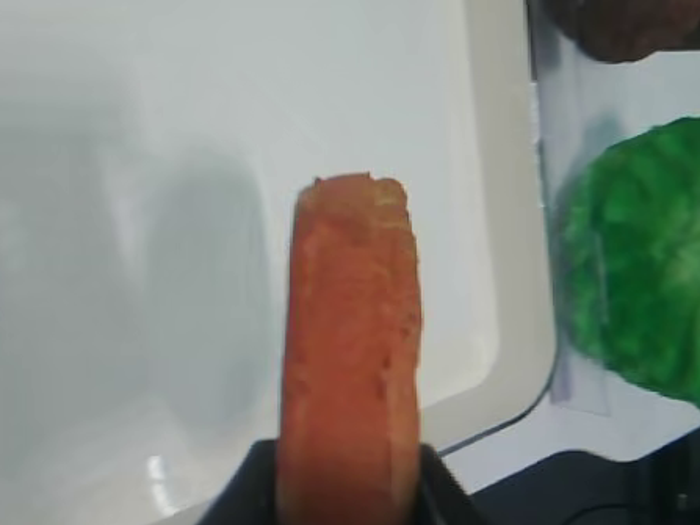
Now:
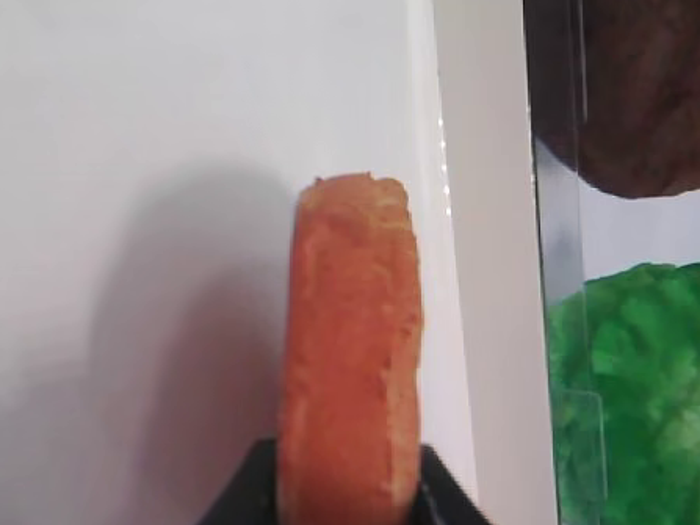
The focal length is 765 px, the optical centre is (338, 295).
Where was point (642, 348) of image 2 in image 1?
[646, 197]
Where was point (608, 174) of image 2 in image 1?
[599, 45]
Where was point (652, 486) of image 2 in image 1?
[657, 318]
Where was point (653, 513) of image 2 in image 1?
[659, 342]
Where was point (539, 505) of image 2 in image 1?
[541, 314]
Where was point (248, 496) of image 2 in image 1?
on the gripper
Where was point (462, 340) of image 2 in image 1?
[483, 183]
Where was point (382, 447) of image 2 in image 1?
moved
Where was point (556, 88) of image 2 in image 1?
out of view
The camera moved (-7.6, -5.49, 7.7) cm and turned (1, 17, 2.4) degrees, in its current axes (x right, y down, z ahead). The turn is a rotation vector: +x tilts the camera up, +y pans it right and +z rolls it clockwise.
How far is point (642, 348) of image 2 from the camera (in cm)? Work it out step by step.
In image 1: (646, 197)
Lens distortion: small
With the camera's turn undone = (646, 197) rotated by (-1, -17, -2.4) degrees = (400, 209)
Disparity in x = 400 - 642 = -242 px
Pixels from centre = 400 - 338 = 62 px
Depth = (focal length × move right - pixels from centre × move ahead) / disparity = (765 × (-7.6) - 62 × 7.7) / (-242) = (-5814 - 477.4) / (-242) = -6291.4 / (-242) = 26.0 cm
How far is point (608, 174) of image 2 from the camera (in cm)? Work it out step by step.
In image 1: (599, 45)
Lens distortion: small
With the camera's turn undone = (599, 45) rotated by (-1, -17, -2.4) degrees = (352, 67)
Disparity in x = 352 - 608 = -256 px
Pixels from centre = 352 - 338 = 14 px
Depth = (focal length × move right - pixels from centre × move ahead) / disparity = (765 × (-7.6) - 14 × 7.7) / (-256) = (-5814 - 107.8) / (-256) = -5921.8 / (-256) = 23.1 cm
